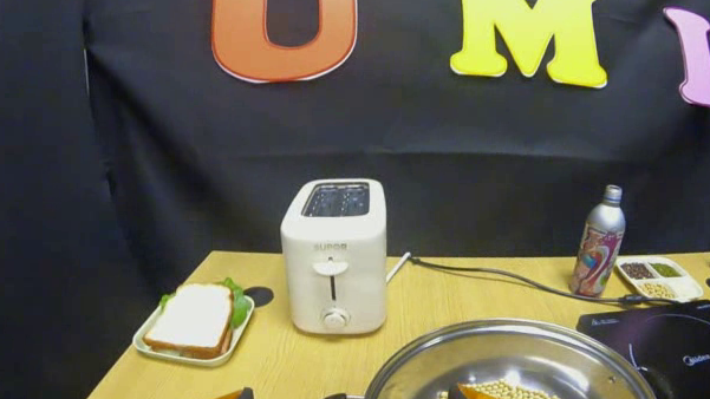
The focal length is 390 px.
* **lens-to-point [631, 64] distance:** 647 mm
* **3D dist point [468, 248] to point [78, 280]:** 840 mm
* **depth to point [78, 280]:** 618 mm
